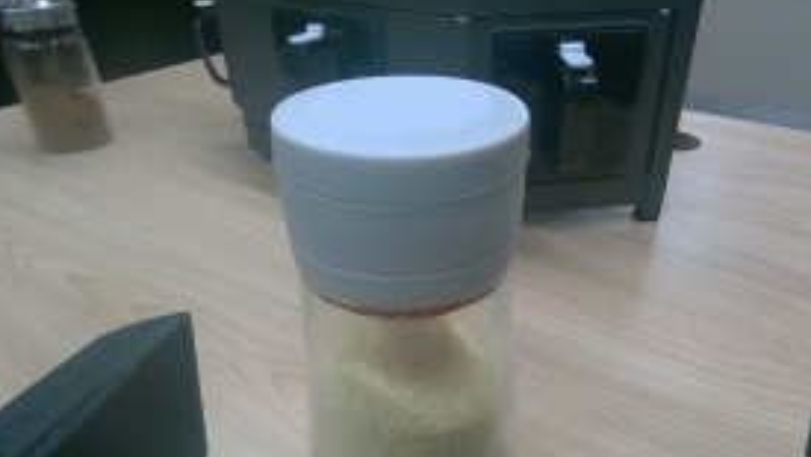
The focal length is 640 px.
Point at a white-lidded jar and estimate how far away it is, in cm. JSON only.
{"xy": [399, 145], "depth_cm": 15.4}
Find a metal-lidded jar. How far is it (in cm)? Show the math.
Pixel: (33, 19)
Endpoints: (12, 83), (90, 58)
Span in pixels = sqrt((90 - 12)^2 + (83 - 58)^2) = 82 px
Actual span: about 7.1 cm
Depth = focal length * actual span / span in pixels = 640 * 7.1 / 82 = 55.4 cm
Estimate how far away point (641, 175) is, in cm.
45.1
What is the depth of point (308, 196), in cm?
16.8
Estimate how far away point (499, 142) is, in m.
0.152
